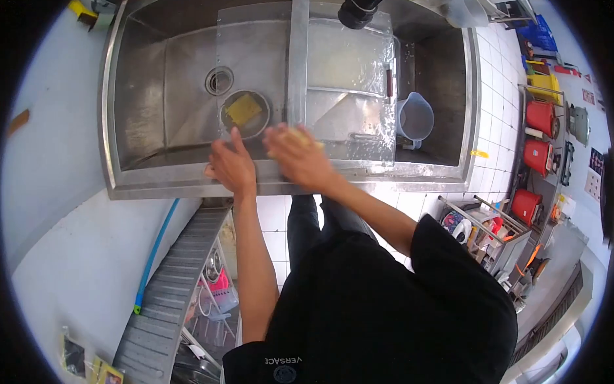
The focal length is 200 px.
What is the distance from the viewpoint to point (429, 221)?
0.300 meters

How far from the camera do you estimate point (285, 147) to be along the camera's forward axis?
41.3 cm

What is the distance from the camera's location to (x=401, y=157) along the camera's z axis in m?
0.724

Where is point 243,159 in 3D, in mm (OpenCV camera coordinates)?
(-131, -67, 398)

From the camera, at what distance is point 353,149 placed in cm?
45.7

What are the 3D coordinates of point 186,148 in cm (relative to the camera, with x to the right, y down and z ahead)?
(-50.4, -18.6, 71.7)

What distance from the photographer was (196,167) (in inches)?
17.59

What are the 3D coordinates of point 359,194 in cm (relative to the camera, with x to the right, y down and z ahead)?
(11.2, 0.4, 41.9)

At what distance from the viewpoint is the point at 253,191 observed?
15.93 inches

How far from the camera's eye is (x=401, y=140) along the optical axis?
0.721 metres

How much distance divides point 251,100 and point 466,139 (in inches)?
28.88

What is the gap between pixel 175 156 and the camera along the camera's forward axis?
69.5 cm

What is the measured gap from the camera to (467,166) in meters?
0.513

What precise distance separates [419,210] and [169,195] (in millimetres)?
1819
